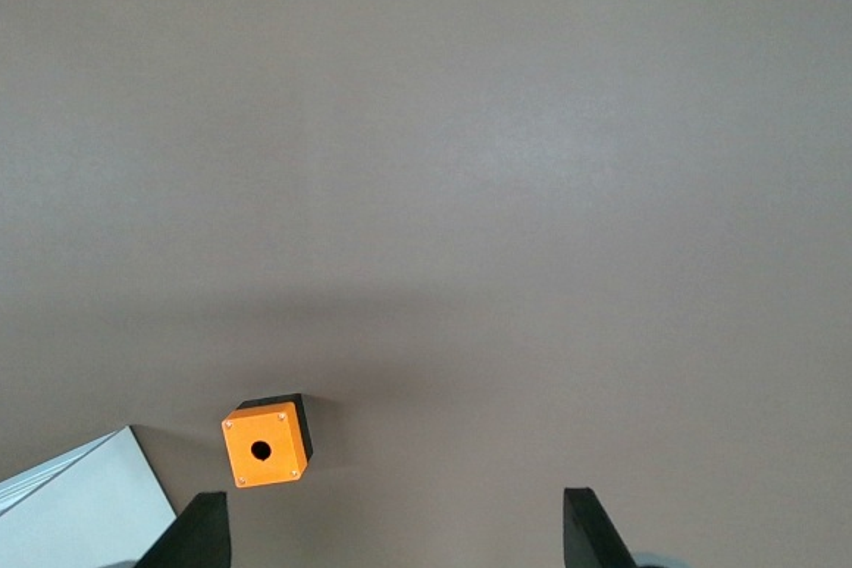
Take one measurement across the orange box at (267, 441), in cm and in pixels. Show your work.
Real size ≈ 9.2 cm
Endpoints: (259, 400), (276, 482)
Size in pixels = √((276 - 259)² + (482 - 400)²) = 84 px
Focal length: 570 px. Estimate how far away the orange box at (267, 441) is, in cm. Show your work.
Distance = focal length × real size / size in pixels = 570 × 9.2 / 84 = 62.4 cm
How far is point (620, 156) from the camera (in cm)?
61.2
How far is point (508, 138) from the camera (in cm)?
61.2
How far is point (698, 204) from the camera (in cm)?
61.7
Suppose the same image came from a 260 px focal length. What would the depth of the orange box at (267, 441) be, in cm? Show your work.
Distance = focal length × real size / size in pixels = 260 × 9.2 / 84 = 28.5 cm
